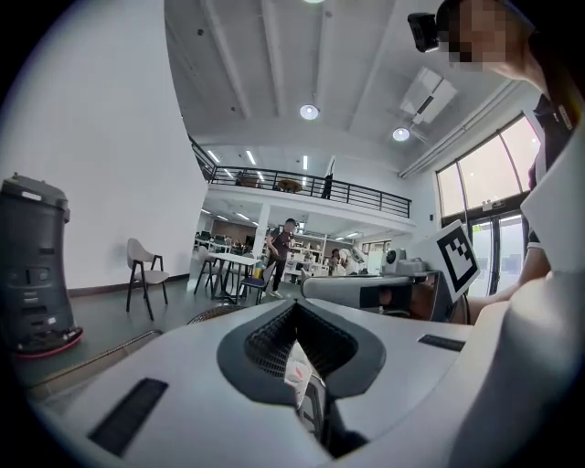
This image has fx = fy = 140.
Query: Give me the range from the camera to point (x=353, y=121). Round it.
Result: Roughly 3.88 metres
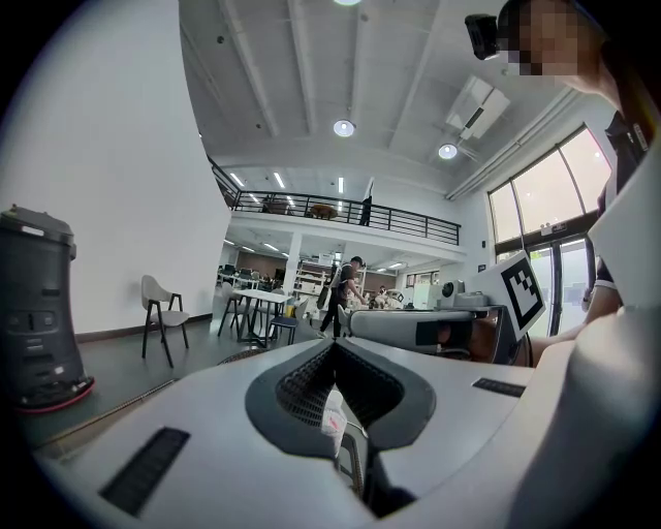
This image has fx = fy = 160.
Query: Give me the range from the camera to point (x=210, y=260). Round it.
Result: Roughly 2.29 metres
